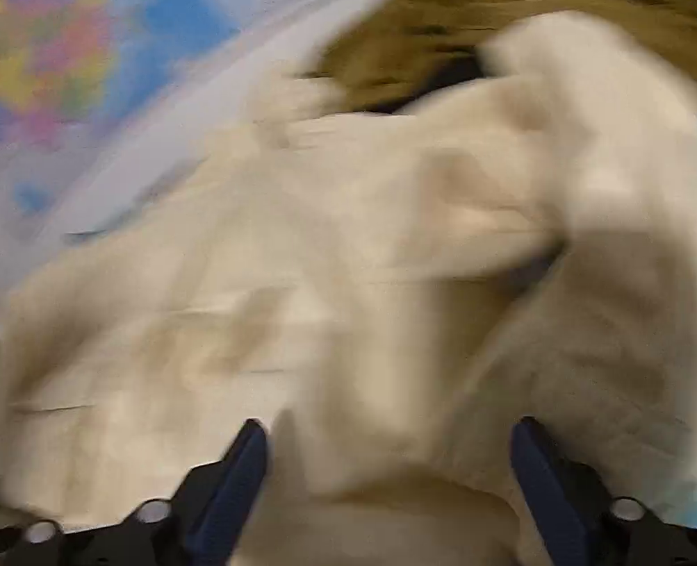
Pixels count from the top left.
Of the point at x=507, y=21 and the point at x=358, y=97, the camera is farther from the point at x=358, y=97.
Of the point at x=85, y=83 and the point at x=436, y=60, the more distant from the viewpoint is the point at x=85, y=83.
Relative to the camera, the point at x=194, y=43 sits at a depth of 464 mm.
The nearer to the camera, of the point at x=185, y=94 and the point at x=145, y=10, is the point at x=145, y=10.
The Euclidean distance from the point at x=185, y=94 to the point at x=194, y=43 measures 80 mm.
